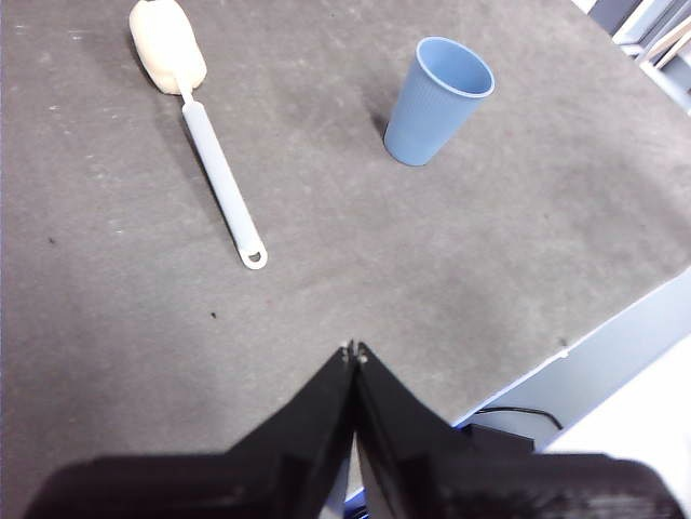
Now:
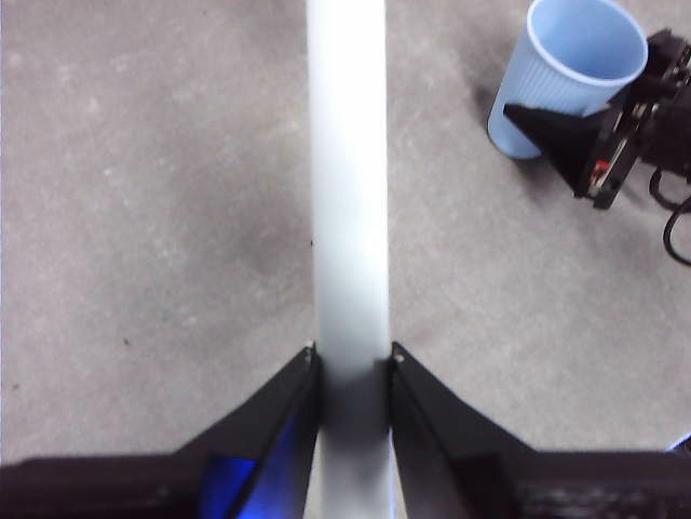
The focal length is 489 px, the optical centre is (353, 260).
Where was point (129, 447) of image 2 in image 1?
[41, 328]
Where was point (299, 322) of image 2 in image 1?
[223, 248]
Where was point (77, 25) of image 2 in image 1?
out of view
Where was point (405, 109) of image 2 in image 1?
[321, 116]
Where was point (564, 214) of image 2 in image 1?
[440, 206]
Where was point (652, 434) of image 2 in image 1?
[508, 363]
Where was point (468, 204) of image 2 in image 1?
[368, 188]
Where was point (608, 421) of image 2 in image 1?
[475, 350]
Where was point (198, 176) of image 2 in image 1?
[138, 126]
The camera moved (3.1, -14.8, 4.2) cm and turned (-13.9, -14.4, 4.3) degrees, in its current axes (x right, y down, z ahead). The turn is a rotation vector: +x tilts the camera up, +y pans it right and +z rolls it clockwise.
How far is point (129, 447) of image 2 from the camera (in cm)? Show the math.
In image 1: (41, 328)
Lens distortion: small
Without the rotation = (41, 328) rotated by (13.9, 14.4, -4.3) degrees = (196, 224)
Shift in y = 224 - 447 = -223 px
Pixels from centre = 224 - 260 = -36 px
Depth = (focal length * move down - pixels from centre * move ahead) / shift = (489 * (-14.8) - (-36) * 4.2) / (-223) = (-7237.2 - (-151.2)) / (-223) = -7086 / (-223) = 31.8 cm
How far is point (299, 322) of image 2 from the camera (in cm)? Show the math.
In image 1: (223, 248)
Lens distortion: small
Without the rotation = (223, 248) rotated by (13.9, 14.4, -4.3) degrees = (342, 134)
Shift in y = 134 - 322 = -188 px
Pixels from centre = 134 - 260 = -126 px
Depth = (focal length * move down - pixels from centre * move ahead) / shift = (489 * (-14.8) - (-126) * 4.2) / (-188) = (-7237.2 - (-529.2)) / (-188) = -6708 / (-188) = 35.7 cm
